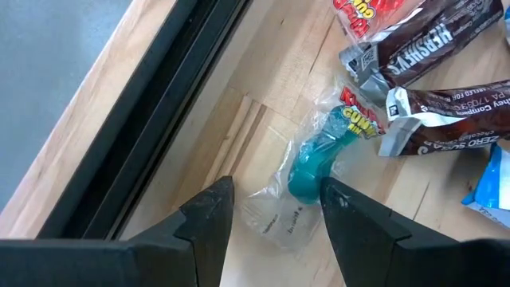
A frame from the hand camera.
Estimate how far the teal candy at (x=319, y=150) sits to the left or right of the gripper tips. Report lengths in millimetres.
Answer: right: 15 mm
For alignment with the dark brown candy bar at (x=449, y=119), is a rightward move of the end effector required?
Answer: yes
